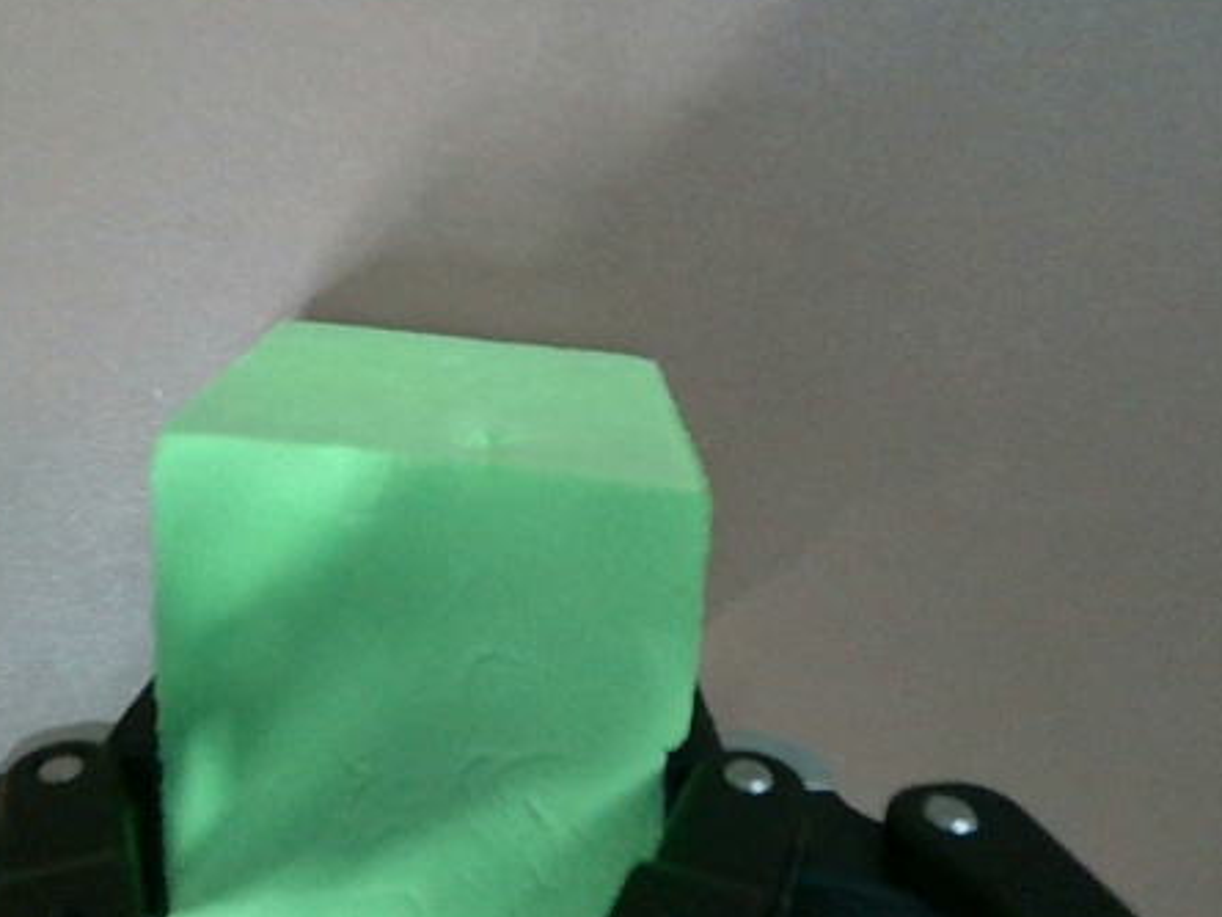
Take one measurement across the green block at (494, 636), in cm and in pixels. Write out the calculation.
Physical span ≈ 5.9 cm
Edges: (158, 636), (697, 636)
Apparent span = 697 - 158 = 539 px
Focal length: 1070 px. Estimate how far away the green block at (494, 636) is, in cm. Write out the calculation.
Distance = focal length · physical span / apparent span = 1070 · 5.9 / 539 = 11.7 cm
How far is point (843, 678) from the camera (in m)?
0.18
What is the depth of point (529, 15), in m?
0.17
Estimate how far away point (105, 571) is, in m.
0.18
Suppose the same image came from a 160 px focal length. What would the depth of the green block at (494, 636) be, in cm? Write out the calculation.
Distance = focal length · physical span / apparent span = 160 · 5.9 / 539 = 1.8 cm
